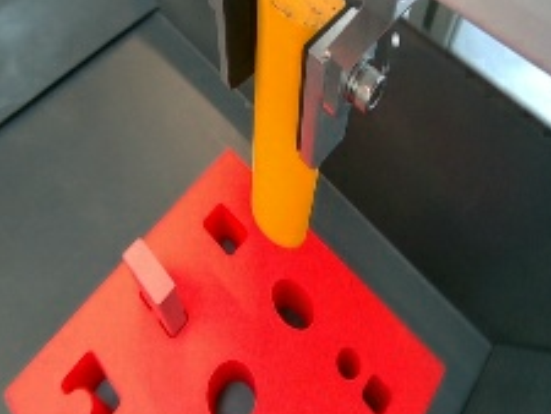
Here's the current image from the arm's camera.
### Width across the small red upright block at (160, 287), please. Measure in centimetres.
2.3

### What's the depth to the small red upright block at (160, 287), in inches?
10.0

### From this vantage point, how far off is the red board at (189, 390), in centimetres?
27.6

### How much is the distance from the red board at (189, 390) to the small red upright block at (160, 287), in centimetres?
6.6

